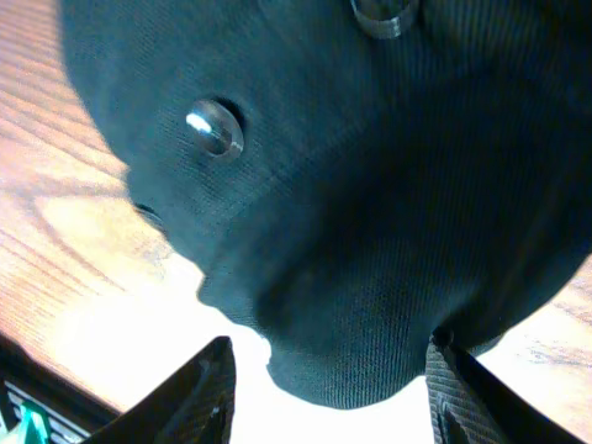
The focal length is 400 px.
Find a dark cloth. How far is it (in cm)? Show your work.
Pixel: (481, 148)
Opposite edges: (394, 40), (394, 392)
Size in pixels = 392 - 40 = 352 px
True size ≈ 10.5 cm
Depth = focal length · true size / size in pixels = 400 · 10.5 / 352 = 11.9 cm
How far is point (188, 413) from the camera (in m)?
0.067
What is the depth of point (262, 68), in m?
0.126
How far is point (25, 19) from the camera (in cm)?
17.6
